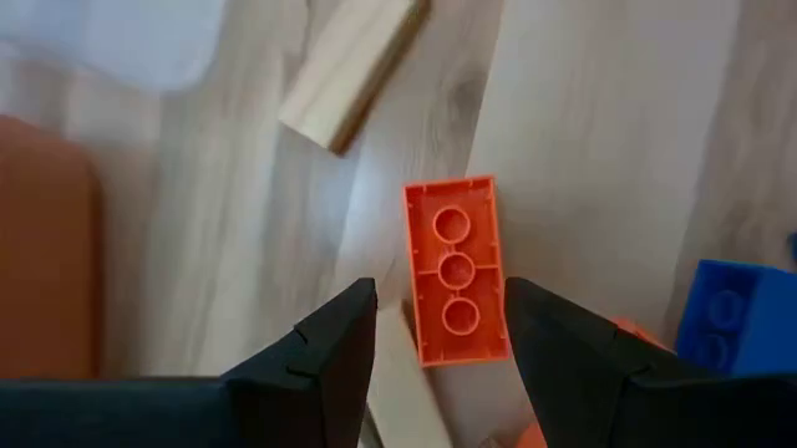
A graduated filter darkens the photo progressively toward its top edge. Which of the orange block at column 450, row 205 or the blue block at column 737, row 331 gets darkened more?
the orange block
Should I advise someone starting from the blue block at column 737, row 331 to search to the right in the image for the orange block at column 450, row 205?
no
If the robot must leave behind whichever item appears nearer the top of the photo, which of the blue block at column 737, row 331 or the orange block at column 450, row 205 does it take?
the blue block
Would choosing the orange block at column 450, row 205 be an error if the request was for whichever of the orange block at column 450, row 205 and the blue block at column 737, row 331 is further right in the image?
yes
